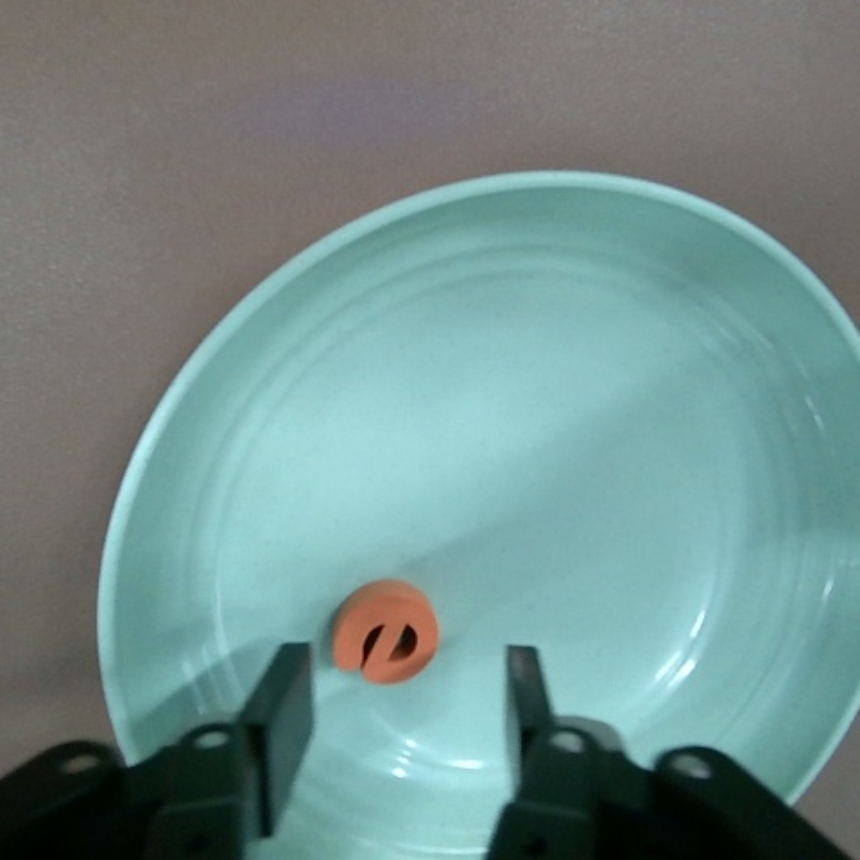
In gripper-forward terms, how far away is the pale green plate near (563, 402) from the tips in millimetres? Approx. 18 millimeters.
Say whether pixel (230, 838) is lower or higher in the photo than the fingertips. Lower.
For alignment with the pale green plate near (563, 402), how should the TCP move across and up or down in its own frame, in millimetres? 38 millimeters right, then 66 millimeters up.
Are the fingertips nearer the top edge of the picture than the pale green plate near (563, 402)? Nope.
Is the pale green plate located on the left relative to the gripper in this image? nope
